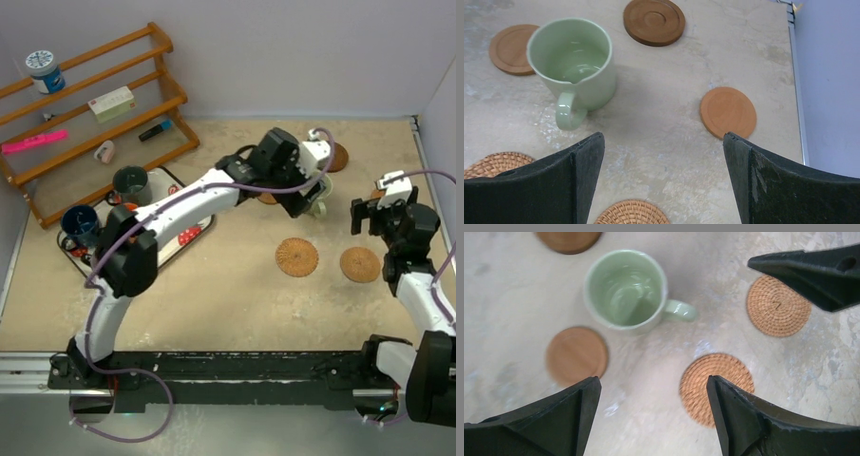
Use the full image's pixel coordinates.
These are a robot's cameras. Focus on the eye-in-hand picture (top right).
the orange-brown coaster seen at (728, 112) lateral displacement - Right 4 inches.
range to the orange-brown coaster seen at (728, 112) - 12 inches.
